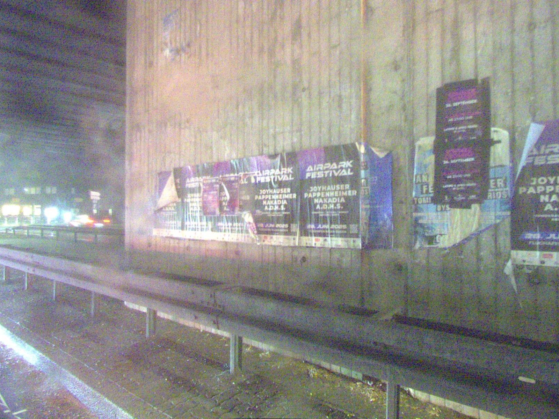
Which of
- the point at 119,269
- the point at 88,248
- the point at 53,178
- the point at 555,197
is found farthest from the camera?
the point at 53,178

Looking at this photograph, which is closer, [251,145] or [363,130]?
[363,130]

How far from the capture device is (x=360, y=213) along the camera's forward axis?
110 inches

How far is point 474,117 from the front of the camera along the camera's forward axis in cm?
231

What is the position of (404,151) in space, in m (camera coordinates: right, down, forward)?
(0.94, -0.42, 2.65)

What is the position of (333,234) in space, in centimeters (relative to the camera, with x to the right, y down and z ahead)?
(45, 20, 292)

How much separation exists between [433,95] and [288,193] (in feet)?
4.57

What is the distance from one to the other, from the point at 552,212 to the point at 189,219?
332 cm

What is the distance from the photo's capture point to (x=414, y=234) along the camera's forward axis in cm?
258

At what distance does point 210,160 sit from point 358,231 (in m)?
1.93

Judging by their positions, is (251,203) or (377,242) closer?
(377,242)

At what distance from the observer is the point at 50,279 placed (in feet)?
23.5

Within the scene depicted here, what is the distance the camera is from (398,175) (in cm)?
264

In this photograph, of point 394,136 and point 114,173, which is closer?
point 394,136

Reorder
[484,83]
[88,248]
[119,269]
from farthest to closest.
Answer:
1. [88,248]
2. [119,269]
3. [484,83]

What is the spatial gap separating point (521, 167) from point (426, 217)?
615mm

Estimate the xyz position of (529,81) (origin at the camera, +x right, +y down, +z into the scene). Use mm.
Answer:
(1504, -751, 2150)

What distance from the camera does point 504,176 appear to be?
221cm

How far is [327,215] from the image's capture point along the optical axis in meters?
2.94

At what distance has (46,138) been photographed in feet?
52.3

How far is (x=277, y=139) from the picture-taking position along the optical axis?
3.31 meters

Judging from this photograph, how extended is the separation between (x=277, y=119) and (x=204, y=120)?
1084 millimetres

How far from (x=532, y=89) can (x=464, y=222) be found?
0.86m
